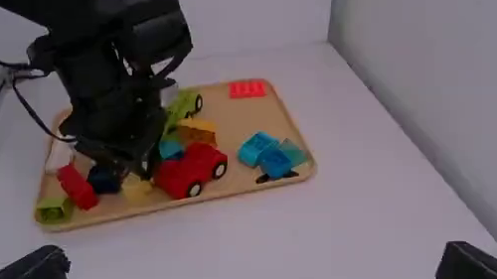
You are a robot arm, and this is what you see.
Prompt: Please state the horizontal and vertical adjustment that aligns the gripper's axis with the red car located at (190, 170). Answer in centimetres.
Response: left 8.5, then down 21.1

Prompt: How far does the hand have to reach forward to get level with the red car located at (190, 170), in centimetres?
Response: 37.0

